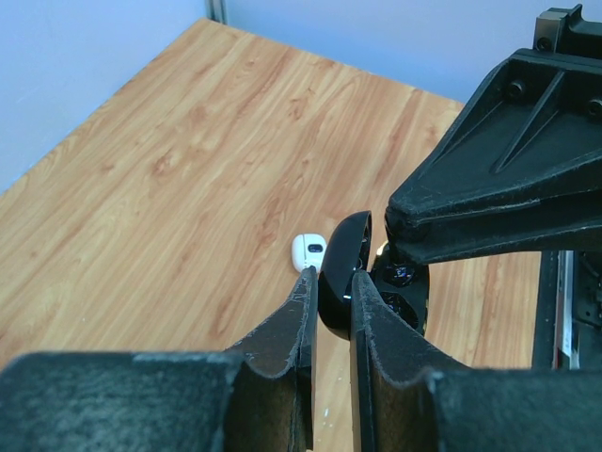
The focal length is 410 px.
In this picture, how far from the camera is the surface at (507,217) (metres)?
approximately 0.139 metres
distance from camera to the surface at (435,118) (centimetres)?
approximately 69.9 centimetres
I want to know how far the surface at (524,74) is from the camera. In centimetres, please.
approximately 14.8 centimetres
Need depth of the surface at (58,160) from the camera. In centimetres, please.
approximately 60.4 centimetres
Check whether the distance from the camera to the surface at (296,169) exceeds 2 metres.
no
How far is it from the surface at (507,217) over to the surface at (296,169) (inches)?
approximately 19.4 inches
